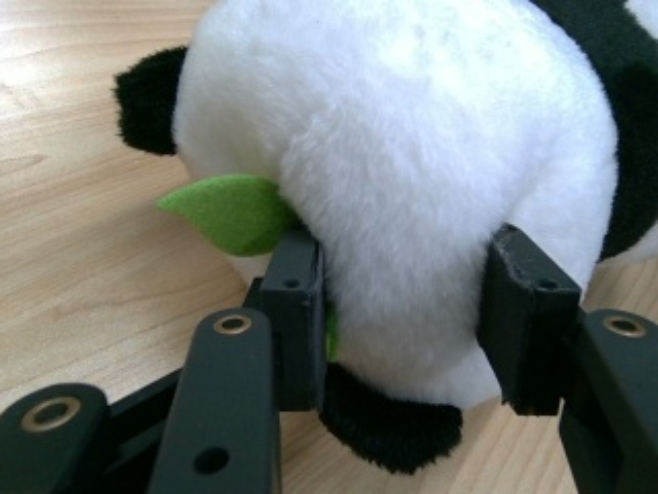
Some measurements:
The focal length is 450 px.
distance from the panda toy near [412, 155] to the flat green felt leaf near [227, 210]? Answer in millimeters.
43 mm

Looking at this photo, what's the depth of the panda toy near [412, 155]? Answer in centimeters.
9.8 cm

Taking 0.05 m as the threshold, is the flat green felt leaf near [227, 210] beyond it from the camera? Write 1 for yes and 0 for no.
1

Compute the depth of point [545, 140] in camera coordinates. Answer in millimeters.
107 mm

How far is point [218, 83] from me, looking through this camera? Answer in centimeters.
11.1 cm

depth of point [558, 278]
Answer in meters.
0.072 m

